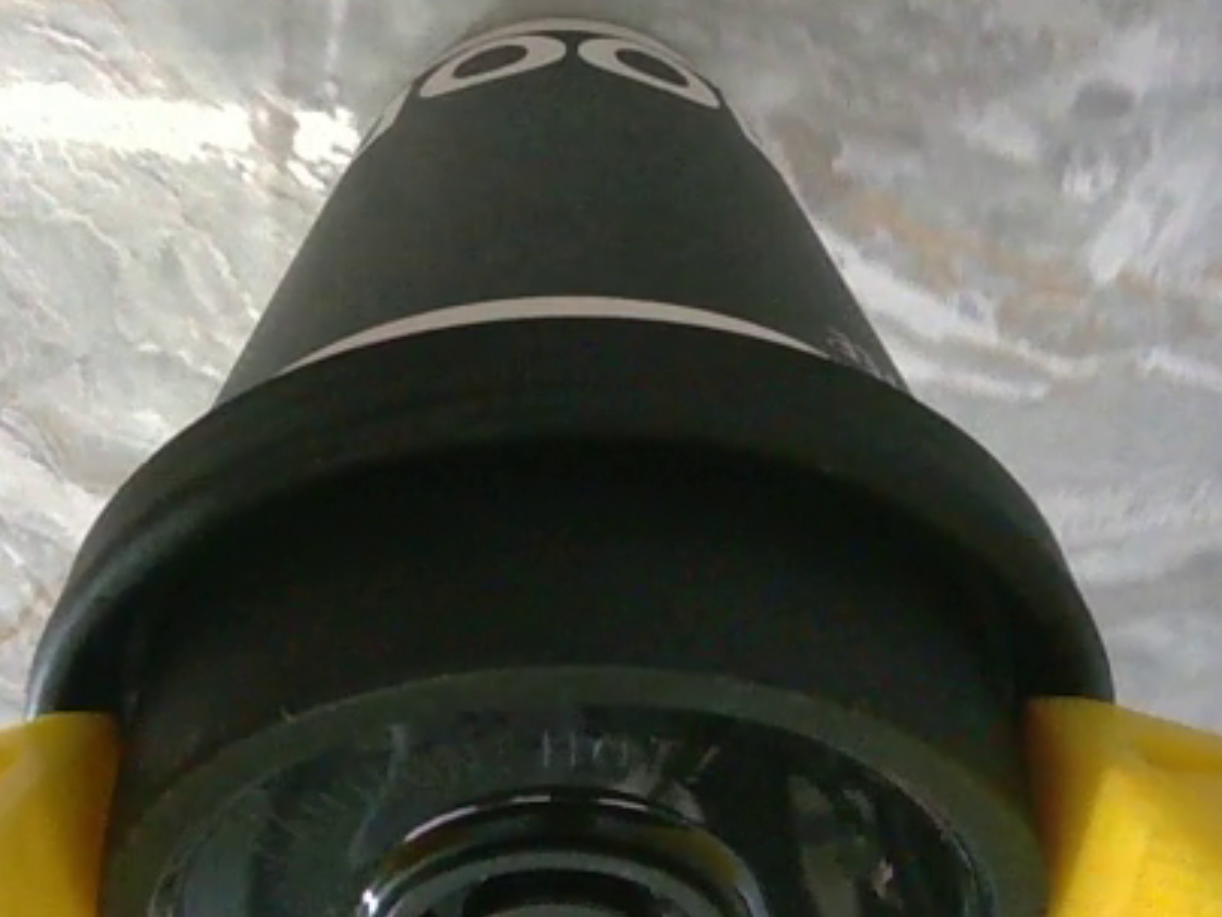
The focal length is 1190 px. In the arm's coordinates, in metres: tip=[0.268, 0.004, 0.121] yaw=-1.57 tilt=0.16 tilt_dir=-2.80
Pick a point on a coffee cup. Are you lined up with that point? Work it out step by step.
Coffee cup: at (555, 379)
Where the gripper would land: (520, 146)
Offset right in the picture: about -0.001 m
Offset up in the picture: about 0.035 m (measured in the arm's xy plane; from this camera angle, the point appears below the landing spot)
Picture right, in the arm's axes = (cos(yaw), sin(yaw)) = (cos(-1.57), sin(-1.57)) = (0.001, -1.000)
Picture up, in the arm's axes = (-sin(yaw), cos(yaw)) = (1.000, 0.001)
Move = offset right * picture right + offset up * picture up = -0.001 * (0.001, -1.000) + 0.035 * (1.000, 0.001) = (0.035, 0.001) m
Target = tip + move = (0.268, 0.004) + (0.035, 0.001) = (0.303, 0.005) m
Distance to move = sqrt(0.035^2 + 0.001^2) = 0.035 m
Lined up (within 0.02 m)? 0.035 >= 0.02, so no
